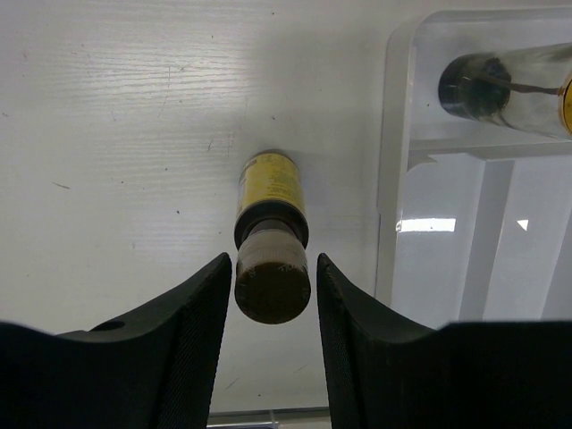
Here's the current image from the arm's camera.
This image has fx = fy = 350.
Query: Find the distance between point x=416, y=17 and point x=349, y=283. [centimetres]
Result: ~20.3 cm
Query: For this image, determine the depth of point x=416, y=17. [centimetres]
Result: ~22.6 cm
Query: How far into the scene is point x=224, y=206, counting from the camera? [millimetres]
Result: ~271 mm
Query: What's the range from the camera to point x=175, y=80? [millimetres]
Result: ~235 mm
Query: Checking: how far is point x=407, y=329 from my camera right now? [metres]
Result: ~0.072 m
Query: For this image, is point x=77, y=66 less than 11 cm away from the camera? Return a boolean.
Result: false
